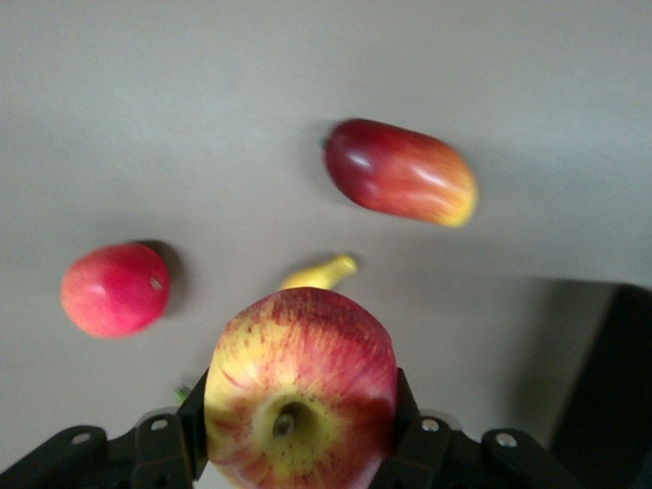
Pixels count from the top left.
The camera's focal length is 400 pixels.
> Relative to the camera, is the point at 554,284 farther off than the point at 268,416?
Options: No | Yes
Yes
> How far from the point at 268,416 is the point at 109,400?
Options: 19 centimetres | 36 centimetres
36 centimetres
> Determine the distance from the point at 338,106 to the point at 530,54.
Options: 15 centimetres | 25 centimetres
15 centimetres
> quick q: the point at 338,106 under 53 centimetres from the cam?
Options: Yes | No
Yes
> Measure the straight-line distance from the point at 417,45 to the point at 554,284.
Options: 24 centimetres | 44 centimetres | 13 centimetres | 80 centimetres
24 centimetres
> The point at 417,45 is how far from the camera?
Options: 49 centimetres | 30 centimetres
30 centimetres
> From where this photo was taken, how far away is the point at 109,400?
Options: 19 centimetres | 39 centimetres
39 centimetres
